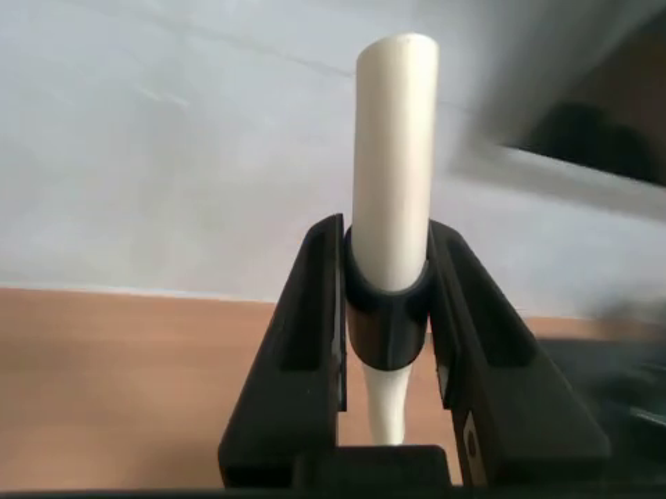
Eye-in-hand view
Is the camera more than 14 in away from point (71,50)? yes
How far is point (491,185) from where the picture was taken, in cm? ~74.6 cm
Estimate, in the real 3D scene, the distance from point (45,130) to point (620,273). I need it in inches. ~36.0 in
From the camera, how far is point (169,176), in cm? ~59.6 cm
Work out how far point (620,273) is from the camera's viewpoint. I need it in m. ~0.791 m
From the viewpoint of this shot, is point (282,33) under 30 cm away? no
